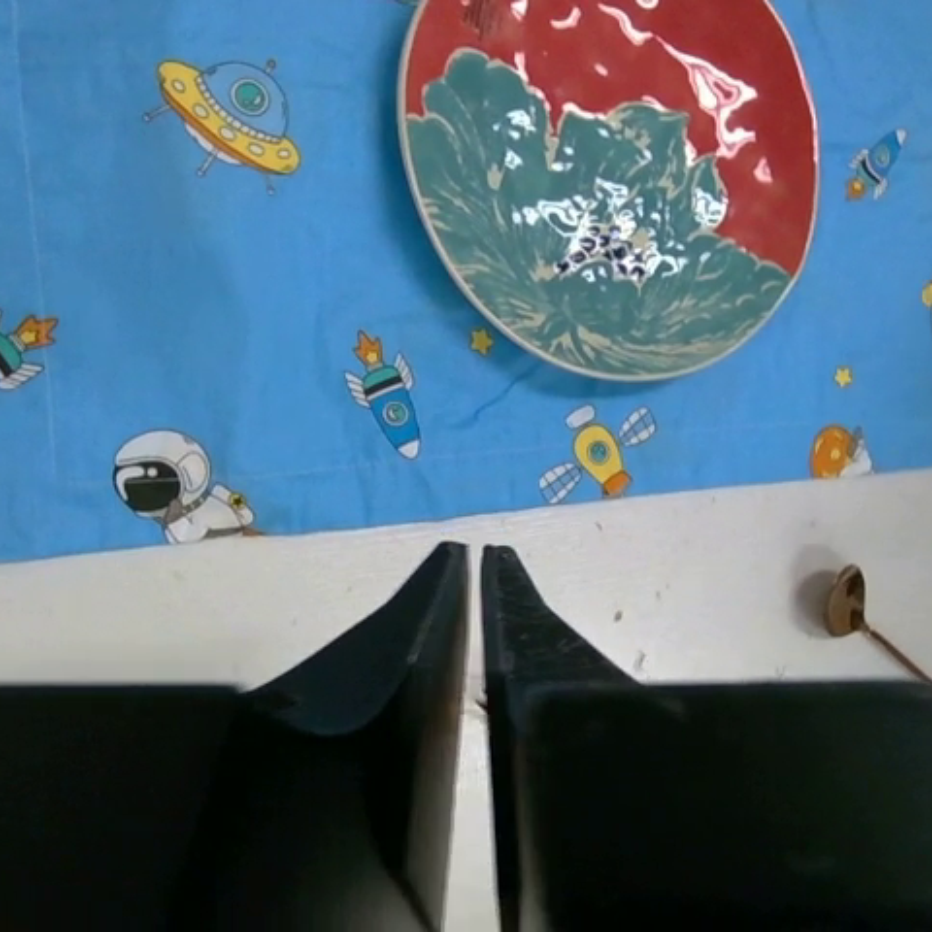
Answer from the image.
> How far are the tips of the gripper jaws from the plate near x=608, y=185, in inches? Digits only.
10.4
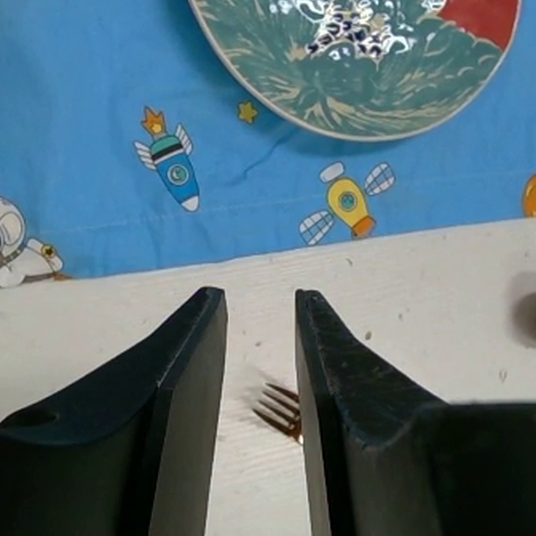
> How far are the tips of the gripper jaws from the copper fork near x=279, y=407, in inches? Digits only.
8.9
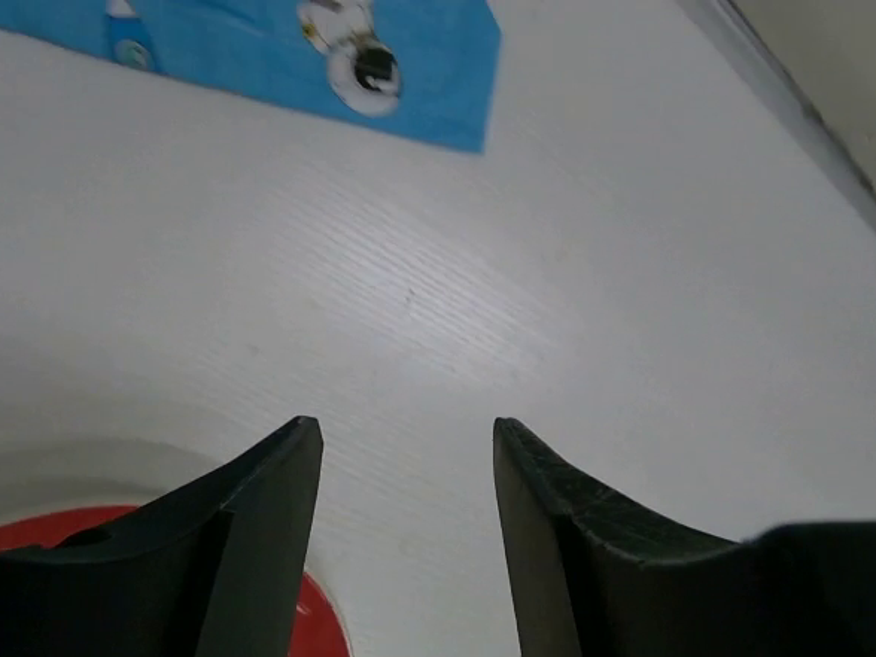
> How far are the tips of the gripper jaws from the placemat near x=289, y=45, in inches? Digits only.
7.7
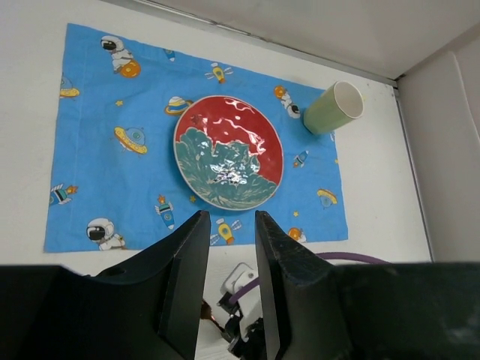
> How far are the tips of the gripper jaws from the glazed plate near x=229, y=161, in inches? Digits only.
15.3
